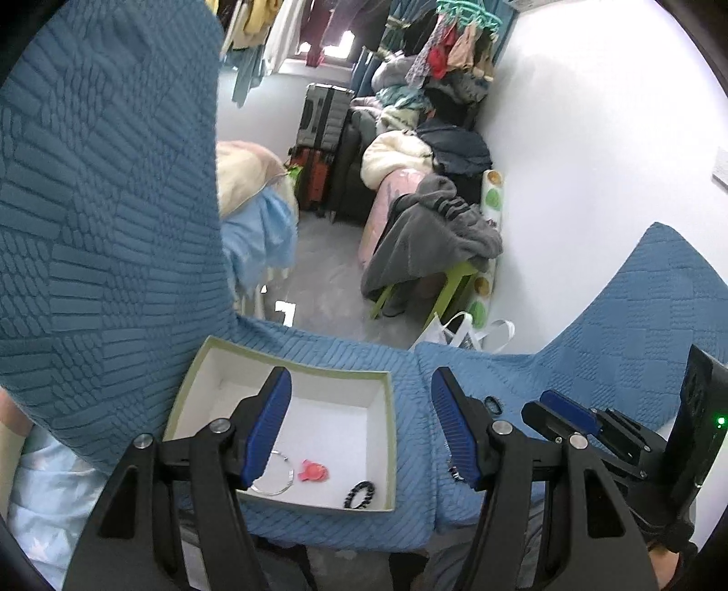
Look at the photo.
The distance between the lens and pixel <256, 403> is 8.7 cm.
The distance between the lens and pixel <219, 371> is 36.1 cm.
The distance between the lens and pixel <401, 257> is 95.8 cm.
